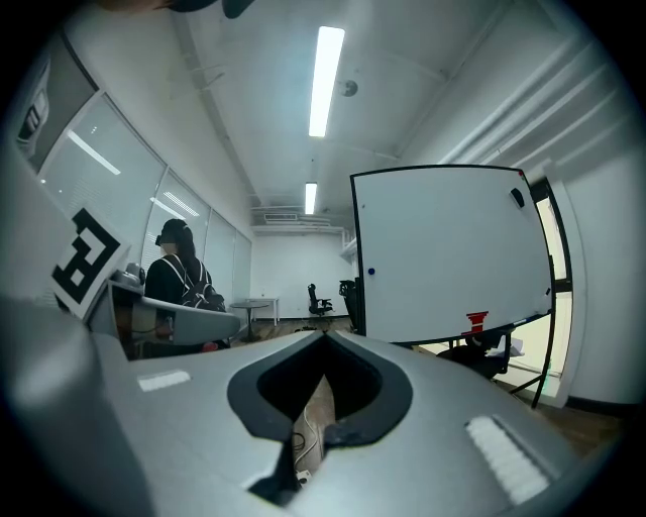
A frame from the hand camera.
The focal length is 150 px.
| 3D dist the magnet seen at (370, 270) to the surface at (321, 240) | 386 cm |
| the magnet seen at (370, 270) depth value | 69 cm |
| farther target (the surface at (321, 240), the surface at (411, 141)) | The surface at (321, 240) |
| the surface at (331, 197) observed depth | 352 cm |
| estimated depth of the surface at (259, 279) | 403 cm |
